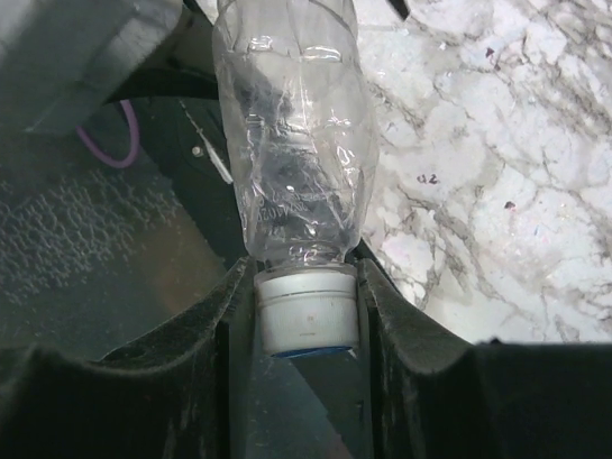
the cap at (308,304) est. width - 28 millimeters
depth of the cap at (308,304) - 127 millimeters
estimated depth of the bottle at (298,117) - 141 millimeters
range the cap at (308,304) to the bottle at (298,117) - 59 millimeters
